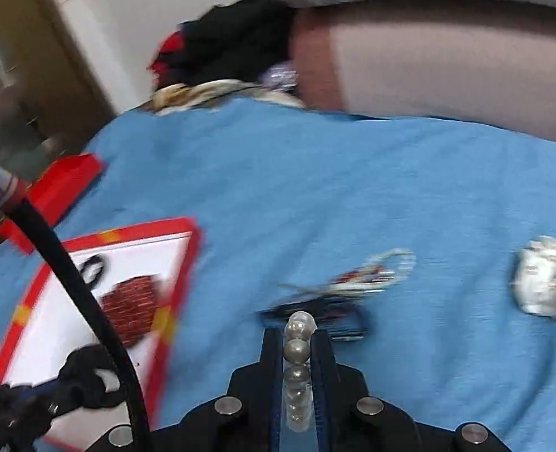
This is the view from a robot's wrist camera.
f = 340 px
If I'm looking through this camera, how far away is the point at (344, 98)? 51.3 cm
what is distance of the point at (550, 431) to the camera 14.1 cm
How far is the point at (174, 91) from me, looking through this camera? 69.7 cm
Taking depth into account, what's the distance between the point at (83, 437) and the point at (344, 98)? 56.0 cm
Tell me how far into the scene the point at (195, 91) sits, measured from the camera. 63.8 cm
